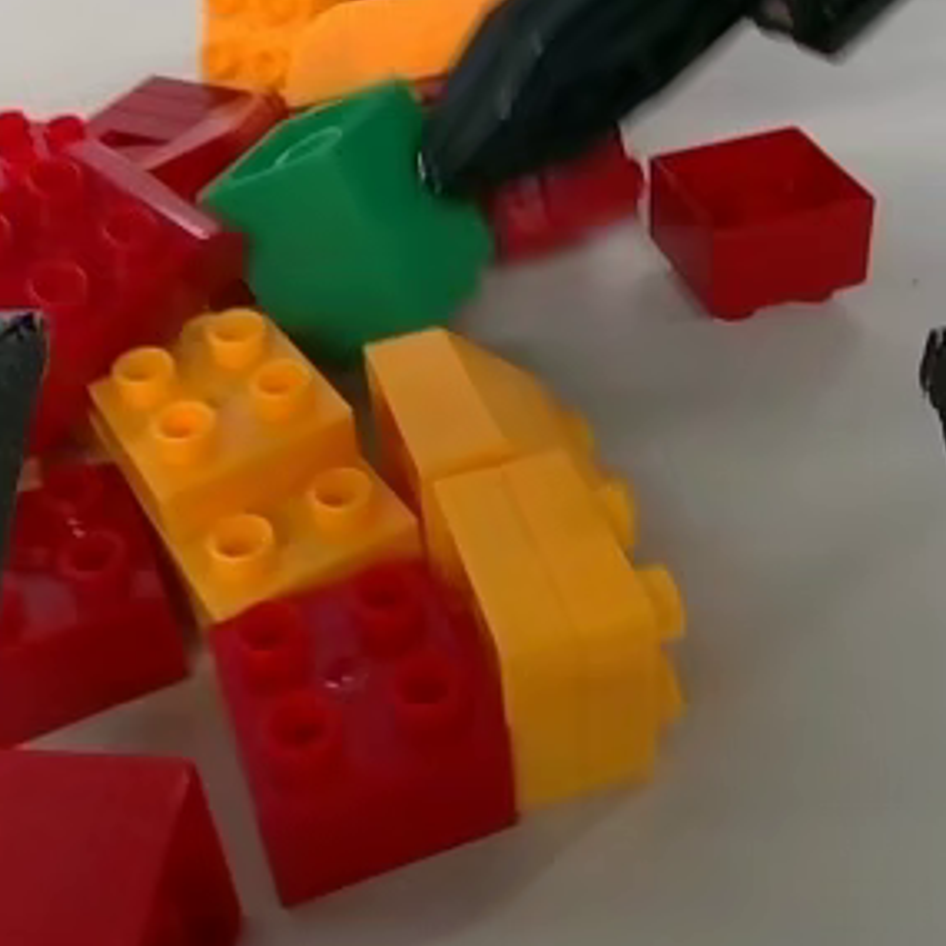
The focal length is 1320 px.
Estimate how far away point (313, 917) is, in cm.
16.1
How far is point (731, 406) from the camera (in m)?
0.227
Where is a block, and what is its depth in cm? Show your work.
Position in the image: (346, 220)
Opposite edges: (252, 287), (427, 186)
Apparent span = √((427 − 252)² + (287 − 186)²) = 202 px
Real span ≈ 3.5 cm
Depth = focal length × real span / apparent span = 1320 × 3.5 / 202 = 22.9 cm
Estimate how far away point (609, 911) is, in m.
0.157
